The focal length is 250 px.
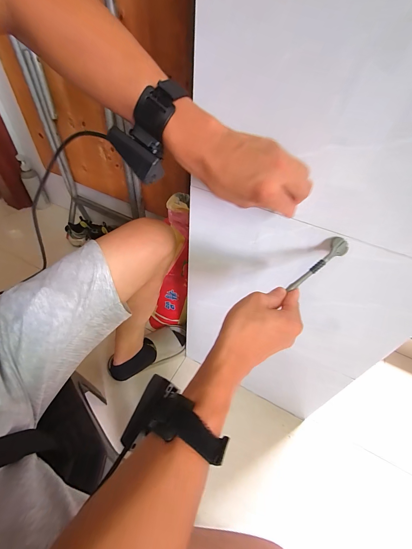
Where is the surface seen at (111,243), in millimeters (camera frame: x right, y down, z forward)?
(-177, -59, 472)

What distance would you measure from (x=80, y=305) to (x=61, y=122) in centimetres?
80.4

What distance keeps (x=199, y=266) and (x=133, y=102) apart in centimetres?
31.5

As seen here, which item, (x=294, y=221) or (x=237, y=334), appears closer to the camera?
(x=237, y=334)

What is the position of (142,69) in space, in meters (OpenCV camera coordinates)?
(-0.063, -0.204, 0.249)

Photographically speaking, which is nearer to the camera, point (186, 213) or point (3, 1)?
point (3, 1)

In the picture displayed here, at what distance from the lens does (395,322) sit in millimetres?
378

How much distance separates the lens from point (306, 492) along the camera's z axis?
596 mm

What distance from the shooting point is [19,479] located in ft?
0.93

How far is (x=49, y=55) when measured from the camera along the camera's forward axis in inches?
10.14

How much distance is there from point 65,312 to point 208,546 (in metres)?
0.34

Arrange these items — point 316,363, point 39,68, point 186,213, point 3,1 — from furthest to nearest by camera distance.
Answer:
1. point 39,68
2. point 186,213
3. point 316,363
4. point 3,1

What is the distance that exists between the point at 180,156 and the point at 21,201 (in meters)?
1.48

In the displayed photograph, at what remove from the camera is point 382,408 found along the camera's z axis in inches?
30.21

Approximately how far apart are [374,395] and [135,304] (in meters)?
0.79

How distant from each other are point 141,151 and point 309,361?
51.4cm

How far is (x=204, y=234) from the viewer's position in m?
0.47

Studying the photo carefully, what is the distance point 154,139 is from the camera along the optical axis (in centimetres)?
27.7

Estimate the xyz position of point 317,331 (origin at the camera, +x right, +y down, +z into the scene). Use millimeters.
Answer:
(212, 109, 474)

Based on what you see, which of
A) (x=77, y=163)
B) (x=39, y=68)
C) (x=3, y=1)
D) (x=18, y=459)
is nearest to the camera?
(x=3, y=1)

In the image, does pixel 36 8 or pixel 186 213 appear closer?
pixel 36 8

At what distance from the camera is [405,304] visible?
1.166 feet

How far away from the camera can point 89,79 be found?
0.26 metres
